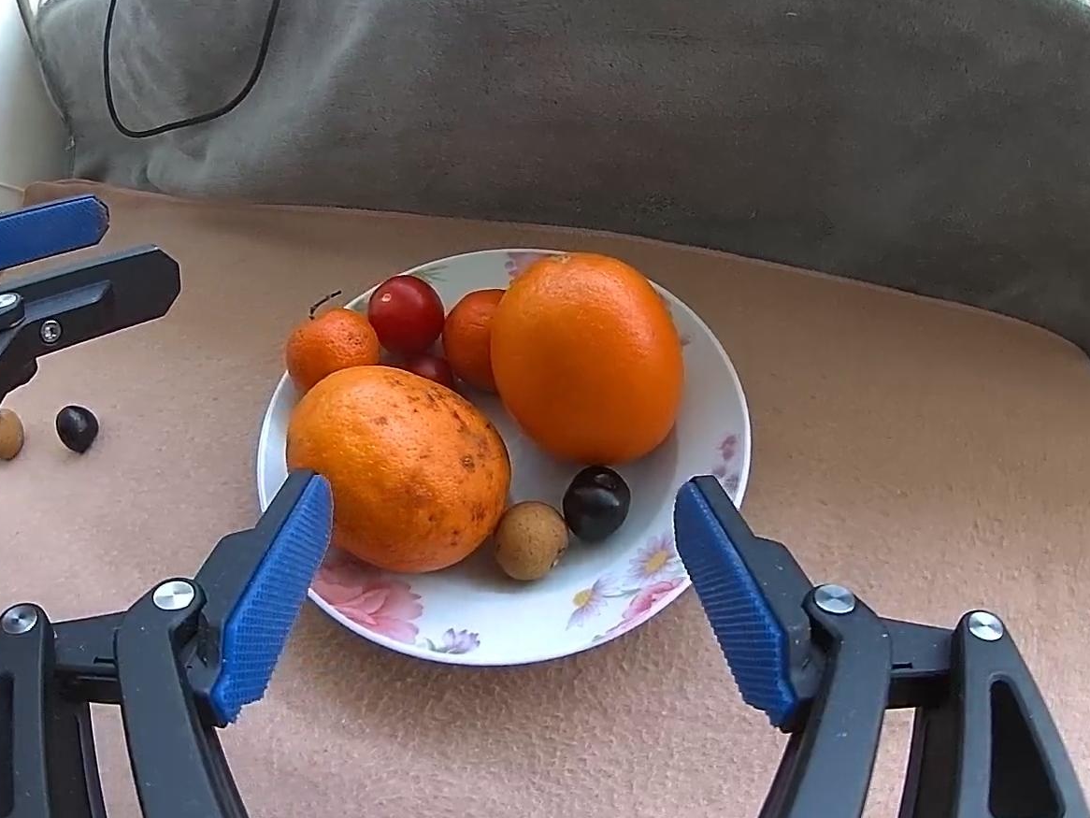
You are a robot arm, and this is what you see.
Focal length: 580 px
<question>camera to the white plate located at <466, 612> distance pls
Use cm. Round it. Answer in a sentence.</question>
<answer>The camera sees the white plate located at <466, 612> at a depth of 16 cm.</answer>
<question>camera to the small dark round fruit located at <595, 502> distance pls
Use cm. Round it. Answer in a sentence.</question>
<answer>The camera sees the small dark round fruit located at <595, 502> at a depth of 18 cm.</answer>
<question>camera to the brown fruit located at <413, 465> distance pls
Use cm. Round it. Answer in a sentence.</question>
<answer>The camera sees the brown fruit located at <413, 465> at a depth of 15 cm.</answer>
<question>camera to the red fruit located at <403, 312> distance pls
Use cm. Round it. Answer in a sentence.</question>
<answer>The camera sees the red fruit located at <403, 312> at a depth of 22 cm.</answer>
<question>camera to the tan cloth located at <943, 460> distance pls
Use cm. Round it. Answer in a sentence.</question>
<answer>The camera sees the tan cloth located at <943, 460> at a depth of 18 cm.</answer>
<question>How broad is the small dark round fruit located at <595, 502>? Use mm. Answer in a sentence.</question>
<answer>In reality, the small dark round fruit located at <595, 502> is 24 mm wide.</answer>
